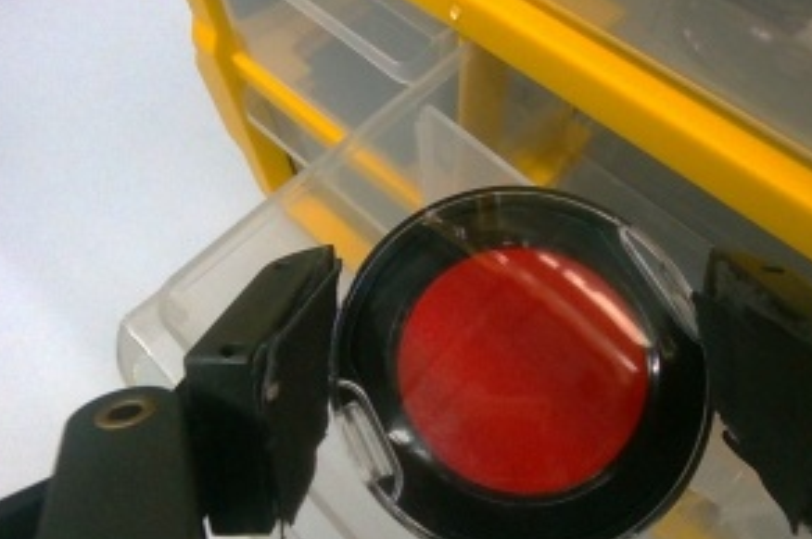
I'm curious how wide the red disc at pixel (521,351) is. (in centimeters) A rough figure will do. Something like 3 cm.
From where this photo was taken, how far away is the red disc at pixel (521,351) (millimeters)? Approximately 85 mm.
